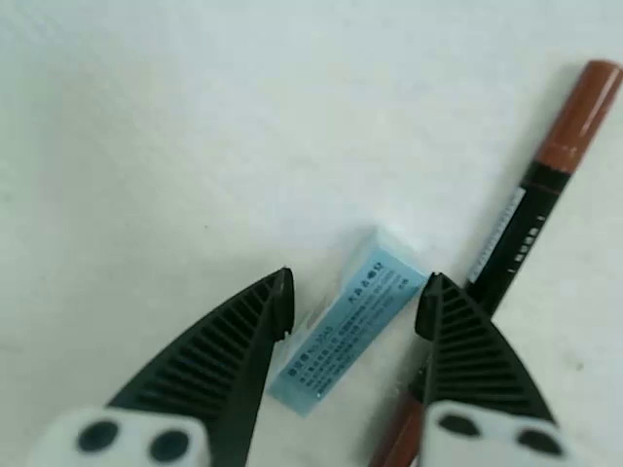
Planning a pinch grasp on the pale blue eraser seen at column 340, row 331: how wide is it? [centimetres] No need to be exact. 2
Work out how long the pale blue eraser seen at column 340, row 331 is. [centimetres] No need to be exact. 7
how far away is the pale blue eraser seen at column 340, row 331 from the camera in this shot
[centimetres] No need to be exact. 13
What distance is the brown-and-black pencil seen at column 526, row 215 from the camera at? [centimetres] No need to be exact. 12
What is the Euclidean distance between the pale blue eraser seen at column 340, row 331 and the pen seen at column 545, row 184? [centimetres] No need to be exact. 7
